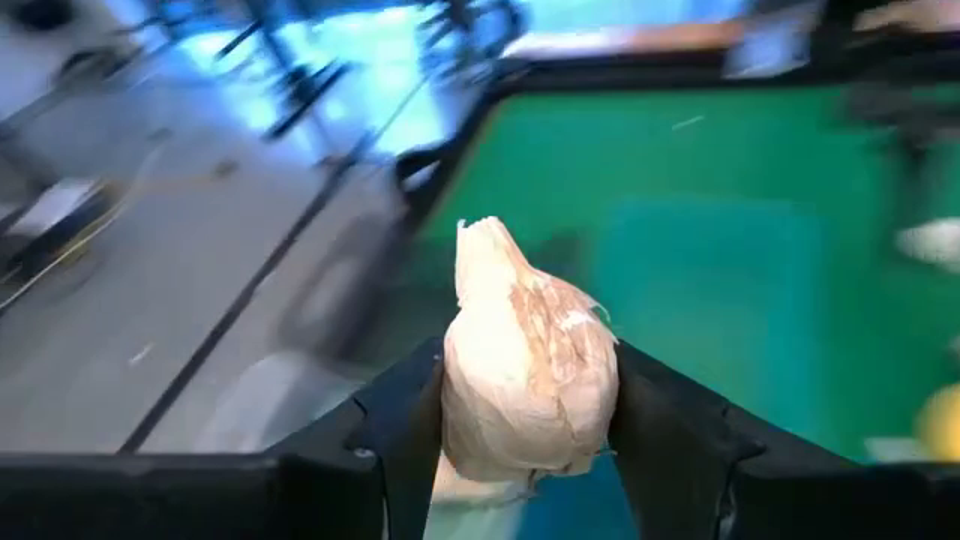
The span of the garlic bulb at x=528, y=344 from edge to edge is 33mm.
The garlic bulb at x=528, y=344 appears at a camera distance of 92mm.
